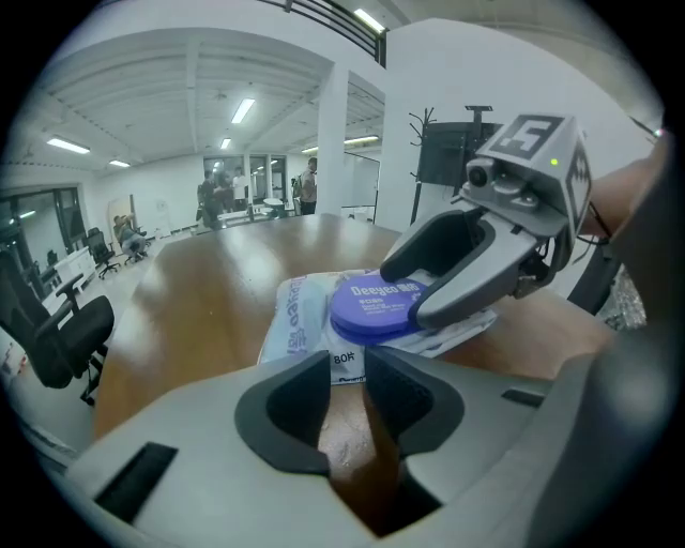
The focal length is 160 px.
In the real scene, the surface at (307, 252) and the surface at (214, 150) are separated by 6.4 m, point to point.
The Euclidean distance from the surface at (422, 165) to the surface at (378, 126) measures 3.2 m.
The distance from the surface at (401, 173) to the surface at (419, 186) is 0.7 m.
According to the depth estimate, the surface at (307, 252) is 0.3 m from the camera.
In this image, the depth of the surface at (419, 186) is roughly 1.4 m.
